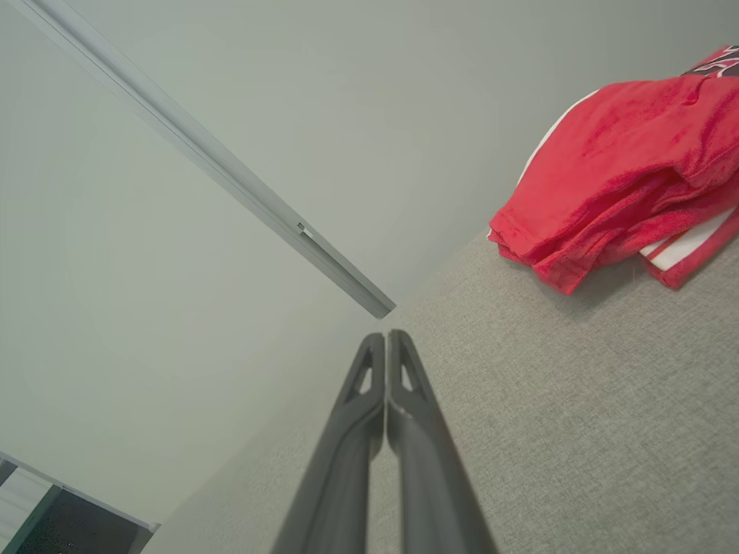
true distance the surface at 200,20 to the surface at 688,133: 26.7 inches
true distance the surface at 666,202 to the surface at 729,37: 27.5 inches
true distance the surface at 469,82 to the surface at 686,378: 24.0 inches
